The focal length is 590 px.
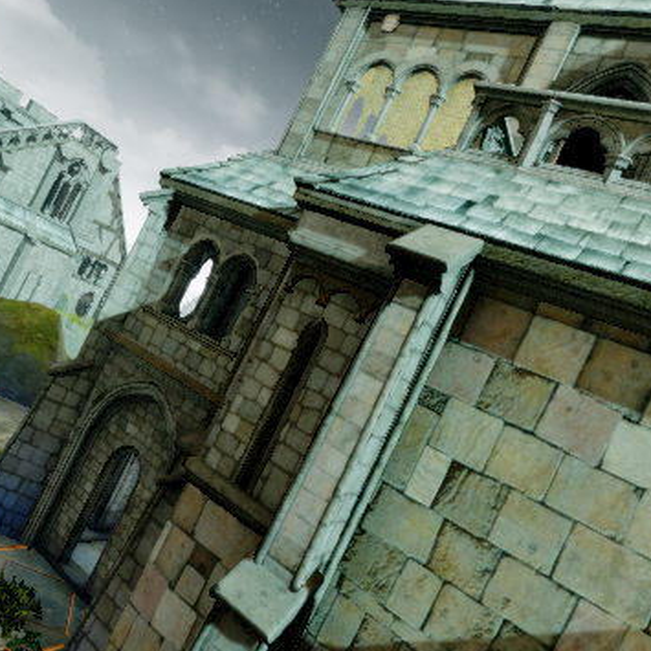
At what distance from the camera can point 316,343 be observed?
8.35 meters

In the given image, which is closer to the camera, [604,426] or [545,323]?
[604,426]

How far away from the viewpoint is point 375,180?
8.33m

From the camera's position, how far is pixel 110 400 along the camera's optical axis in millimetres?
11923

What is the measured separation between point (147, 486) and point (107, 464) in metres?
1.18

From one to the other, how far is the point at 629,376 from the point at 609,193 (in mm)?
2488

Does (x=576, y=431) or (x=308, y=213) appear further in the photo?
(x=308, y=213)

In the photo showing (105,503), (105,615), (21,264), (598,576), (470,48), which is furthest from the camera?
(21,264)

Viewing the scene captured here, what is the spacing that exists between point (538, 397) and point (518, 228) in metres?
1.96

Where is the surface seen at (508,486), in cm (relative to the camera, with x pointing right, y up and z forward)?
(190, -171, 674)

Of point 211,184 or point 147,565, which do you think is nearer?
point 147,565

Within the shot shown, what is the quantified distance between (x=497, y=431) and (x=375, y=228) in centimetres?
286

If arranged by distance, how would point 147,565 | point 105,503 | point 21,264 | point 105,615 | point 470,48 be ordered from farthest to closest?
point 21,264 > point 105,503 > point 470,48 > point 105,615 > point 147,565

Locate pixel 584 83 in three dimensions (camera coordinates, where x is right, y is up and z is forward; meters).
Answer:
(4.39, 4.23, 10.77)

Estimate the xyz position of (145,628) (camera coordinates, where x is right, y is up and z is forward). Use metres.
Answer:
(-2.48, -4.11, 7.90)

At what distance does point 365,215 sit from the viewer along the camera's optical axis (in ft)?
25.6

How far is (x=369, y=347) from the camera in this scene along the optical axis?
22.6 feet

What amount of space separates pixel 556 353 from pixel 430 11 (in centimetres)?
863

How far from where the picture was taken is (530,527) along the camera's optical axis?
657 centimetres

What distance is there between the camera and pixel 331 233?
808 cm

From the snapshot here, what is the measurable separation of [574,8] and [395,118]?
18.6ft

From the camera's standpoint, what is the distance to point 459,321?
735 cm

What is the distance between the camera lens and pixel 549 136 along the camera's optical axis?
8.47 m
